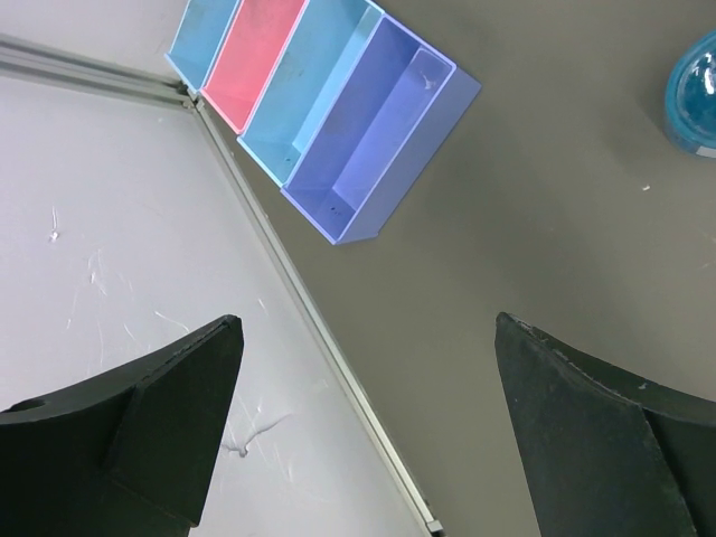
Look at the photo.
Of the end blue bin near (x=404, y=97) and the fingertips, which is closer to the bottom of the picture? The fingertips are nearer the bottom of the picture than the end blue bin near (x=404, y=97).
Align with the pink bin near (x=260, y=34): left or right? To bring the tool in line with the pink bin near (x=260, y=34), nudge it left.
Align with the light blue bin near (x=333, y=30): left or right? To bring the tool in line with the light blue bin near (x=333, y=30), nudge it left.
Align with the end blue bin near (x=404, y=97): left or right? To bring the tool in line with the end blue bin near (x=404, y=97), nudge it right.
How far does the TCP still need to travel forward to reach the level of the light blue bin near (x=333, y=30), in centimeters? For the fingertips to be even with the light blue bin near (x=333, y=30), the arm must advance 34.3 cm.
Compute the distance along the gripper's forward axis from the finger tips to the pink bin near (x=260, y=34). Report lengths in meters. Along the tool axis, the pink bin near (x=260, y=34) sits beyond the tool tip by 0.381 m.
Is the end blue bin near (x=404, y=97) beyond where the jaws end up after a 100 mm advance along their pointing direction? yes
